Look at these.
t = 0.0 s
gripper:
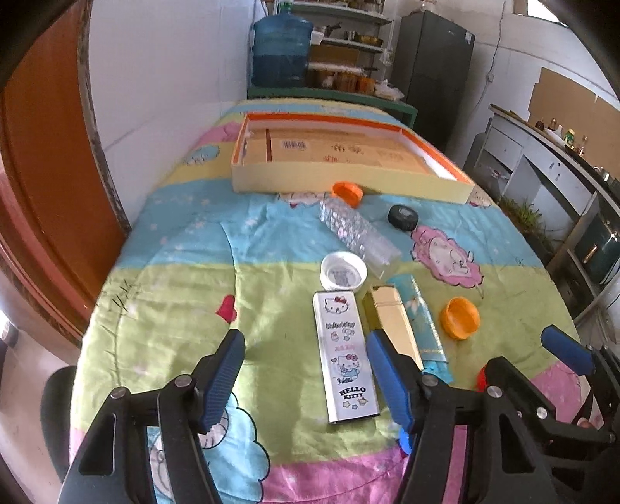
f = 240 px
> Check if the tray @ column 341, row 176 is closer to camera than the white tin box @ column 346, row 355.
No.
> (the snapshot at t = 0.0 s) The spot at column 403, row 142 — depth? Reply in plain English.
I'd say 383 mm.
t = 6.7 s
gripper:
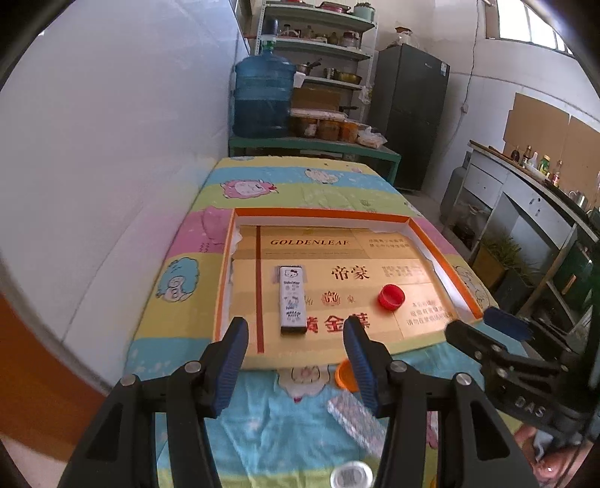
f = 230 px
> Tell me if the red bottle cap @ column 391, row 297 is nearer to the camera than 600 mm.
Yes.
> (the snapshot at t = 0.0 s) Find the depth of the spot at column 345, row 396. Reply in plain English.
I'd say 104 mm.
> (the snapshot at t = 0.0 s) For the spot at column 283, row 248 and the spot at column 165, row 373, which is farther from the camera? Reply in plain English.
The spot at column 283, row 248 is more distant.
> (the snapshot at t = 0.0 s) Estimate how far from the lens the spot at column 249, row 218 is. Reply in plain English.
Maybe 195 mm.
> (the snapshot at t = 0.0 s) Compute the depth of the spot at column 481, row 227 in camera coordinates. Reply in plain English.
The depth is 238 mm.
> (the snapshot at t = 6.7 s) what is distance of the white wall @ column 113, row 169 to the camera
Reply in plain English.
I'd estimate 152 mm.
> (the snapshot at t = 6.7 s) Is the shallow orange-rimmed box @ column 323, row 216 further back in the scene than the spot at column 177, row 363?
Yes.
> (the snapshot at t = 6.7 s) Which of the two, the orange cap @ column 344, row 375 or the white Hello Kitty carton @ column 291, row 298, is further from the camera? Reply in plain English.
The white Hello Kitty carton sits farther back.
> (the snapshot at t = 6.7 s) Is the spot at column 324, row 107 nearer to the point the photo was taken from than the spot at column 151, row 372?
No.
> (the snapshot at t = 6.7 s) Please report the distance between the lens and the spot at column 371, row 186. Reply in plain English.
It's roughly 565 mm from the lens.
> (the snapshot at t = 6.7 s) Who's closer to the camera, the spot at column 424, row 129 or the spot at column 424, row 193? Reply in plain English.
The spot at column 424, row 129 is nearer the lens.
